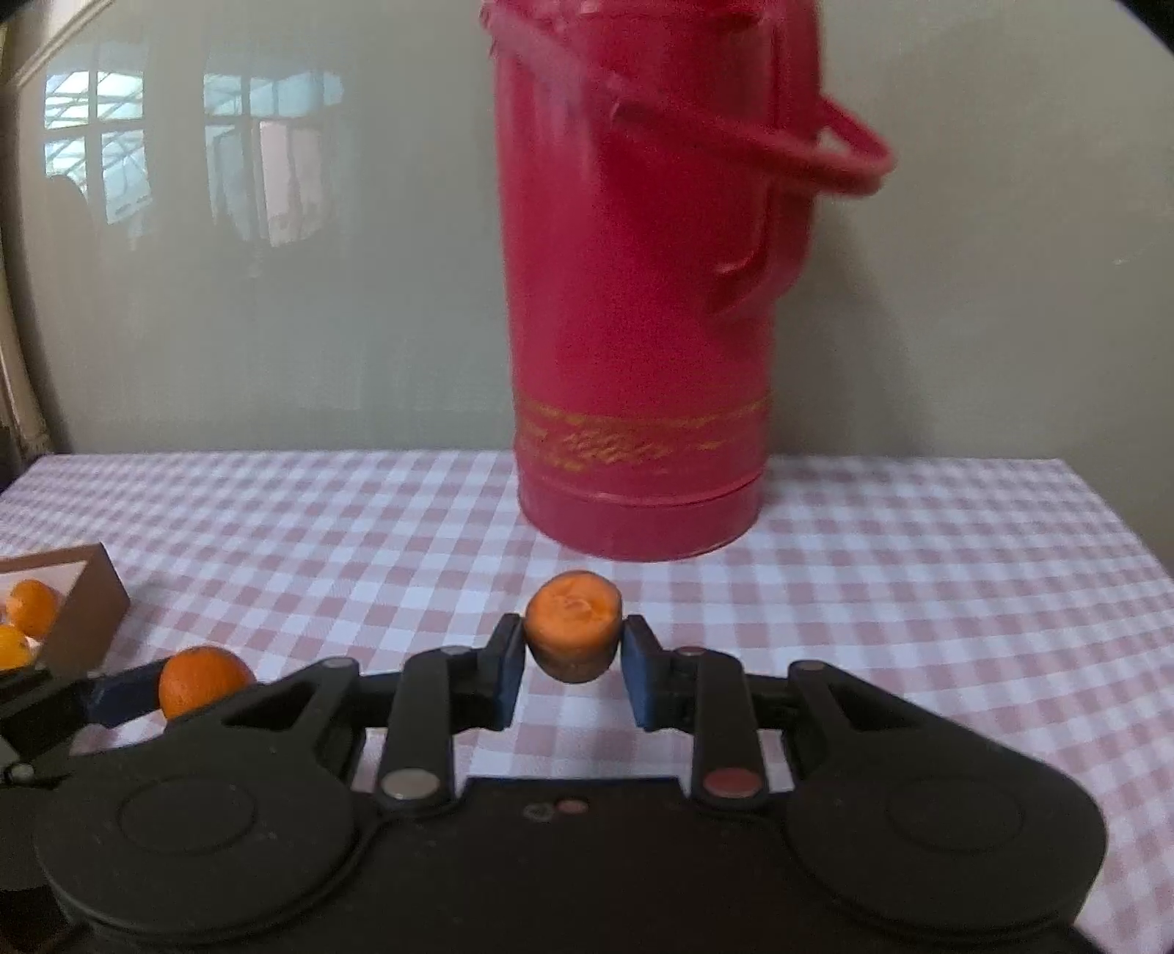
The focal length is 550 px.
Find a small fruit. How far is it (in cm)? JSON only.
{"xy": [572, 621], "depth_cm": 12.9}
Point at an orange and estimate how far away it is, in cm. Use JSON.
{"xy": [197, 677], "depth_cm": 14.9}
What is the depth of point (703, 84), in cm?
17.3
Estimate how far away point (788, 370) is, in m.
0.369
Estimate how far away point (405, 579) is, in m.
0.279
